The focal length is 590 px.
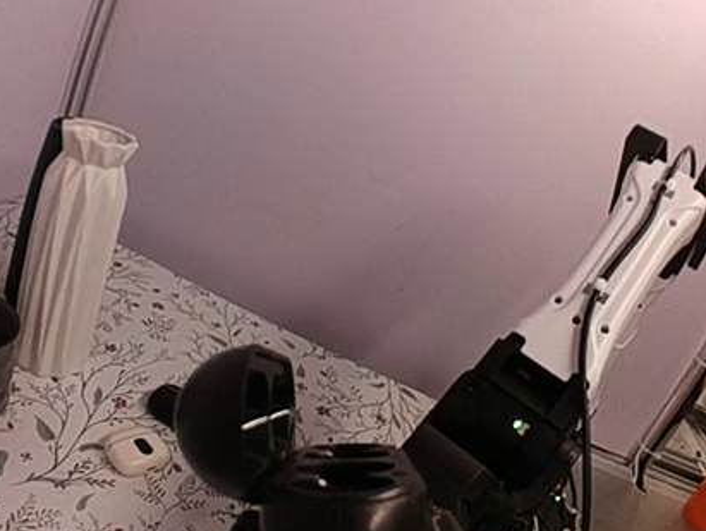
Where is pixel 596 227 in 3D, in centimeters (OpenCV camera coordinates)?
(32.3, -4.8, 73.0)

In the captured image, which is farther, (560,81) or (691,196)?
(560,81)

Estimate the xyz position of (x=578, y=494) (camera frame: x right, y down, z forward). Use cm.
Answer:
(28.8, 29.4, 67.7)

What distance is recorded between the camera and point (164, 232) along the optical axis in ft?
2.85

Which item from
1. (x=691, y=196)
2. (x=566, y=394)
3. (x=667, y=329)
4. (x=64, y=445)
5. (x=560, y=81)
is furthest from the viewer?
(x=667, y=329)

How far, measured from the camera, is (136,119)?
2.727 ft

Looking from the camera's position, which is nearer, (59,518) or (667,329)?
(59,518)

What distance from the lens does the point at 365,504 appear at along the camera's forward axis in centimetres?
6.8

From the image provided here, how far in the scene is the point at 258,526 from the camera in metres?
0.07

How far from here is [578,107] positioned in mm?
698

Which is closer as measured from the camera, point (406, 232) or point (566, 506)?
point (566, 506)

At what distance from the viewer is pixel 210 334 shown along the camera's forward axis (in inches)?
28.20

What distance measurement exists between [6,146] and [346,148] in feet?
1.62

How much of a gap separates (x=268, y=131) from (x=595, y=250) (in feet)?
1.79

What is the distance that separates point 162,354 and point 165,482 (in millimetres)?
195

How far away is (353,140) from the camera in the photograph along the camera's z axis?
0.77 metres

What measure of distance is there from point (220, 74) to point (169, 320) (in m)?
0.35

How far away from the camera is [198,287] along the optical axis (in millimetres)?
812

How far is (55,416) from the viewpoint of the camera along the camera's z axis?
0.47 m

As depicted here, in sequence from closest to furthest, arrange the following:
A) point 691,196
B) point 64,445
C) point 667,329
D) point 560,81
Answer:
point 691,196 → point 64,445 → point 560,81 → point 667,329

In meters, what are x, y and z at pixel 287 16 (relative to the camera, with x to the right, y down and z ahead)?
(-0.088, -0.339, 0.745)

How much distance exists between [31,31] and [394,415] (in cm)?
70.4

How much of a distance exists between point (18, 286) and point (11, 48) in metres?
0.35
